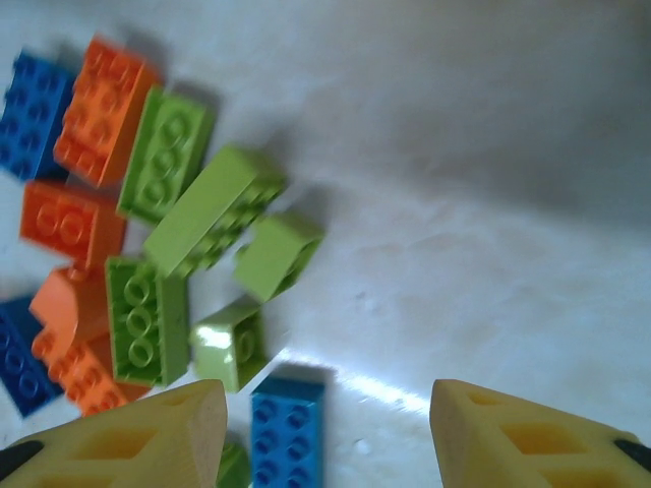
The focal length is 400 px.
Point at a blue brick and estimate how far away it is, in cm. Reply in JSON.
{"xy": [288, 427], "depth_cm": 18.1}
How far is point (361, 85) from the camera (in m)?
0.17
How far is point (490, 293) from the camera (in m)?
0.17
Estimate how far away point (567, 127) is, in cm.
15.3
